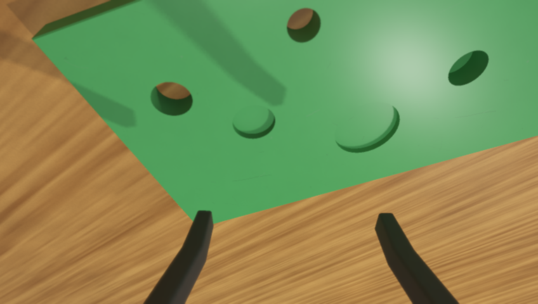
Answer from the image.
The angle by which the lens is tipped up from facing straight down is 45 deg.
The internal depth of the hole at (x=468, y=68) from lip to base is 1 centimeter.
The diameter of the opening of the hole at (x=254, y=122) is 2 centimeters.
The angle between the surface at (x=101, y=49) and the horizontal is 0 deg.
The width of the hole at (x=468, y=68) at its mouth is 2 centimeters.
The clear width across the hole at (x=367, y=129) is 3 centimeters.
